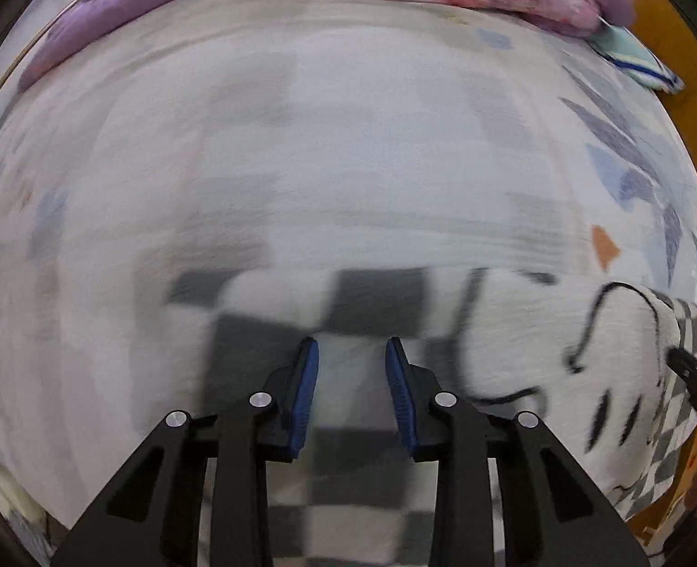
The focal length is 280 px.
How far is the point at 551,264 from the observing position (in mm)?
155

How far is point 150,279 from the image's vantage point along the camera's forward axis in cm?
15.2

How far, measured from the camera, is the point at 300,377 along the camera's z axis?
92mm

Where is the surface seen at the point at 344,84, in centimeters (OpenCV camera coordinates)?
(-0.3, -15.4, 17.8)

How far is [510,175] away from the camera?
16.7 centimetres

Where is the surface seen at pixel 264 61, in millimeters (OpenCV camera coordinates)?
(-79, -206, 192)

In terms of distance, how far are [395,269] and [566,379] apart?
0.13 meters

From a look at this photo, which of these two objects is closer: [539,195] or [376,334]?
[376,334]

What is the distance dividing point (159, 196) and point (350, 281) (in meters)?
0.15

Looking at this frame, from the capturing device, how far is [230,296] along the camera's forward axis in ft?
0.48

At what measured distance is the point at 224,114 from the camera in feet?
0.58

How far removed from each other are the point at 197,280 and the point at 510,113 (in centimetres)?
28.2

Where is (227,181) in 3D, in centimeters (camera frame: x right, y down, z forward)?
(-8.0, -6.6, 16.3)

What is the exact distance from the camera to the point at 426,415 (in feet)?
0.25

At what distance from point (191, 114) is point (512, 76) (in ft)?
1.07

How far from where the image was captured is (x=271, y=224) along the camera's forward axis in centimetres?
15.4

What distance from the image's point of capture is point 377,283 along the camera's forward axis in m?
0.14

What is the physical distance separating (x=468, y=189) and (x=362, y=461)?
17.3 centimetres

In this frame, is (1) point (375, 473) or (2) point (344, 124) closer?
(1) point (375, 473)

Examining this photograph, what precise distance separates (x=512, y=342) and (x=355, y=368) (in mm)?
79

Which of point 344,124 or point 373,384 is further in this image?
point 344,124
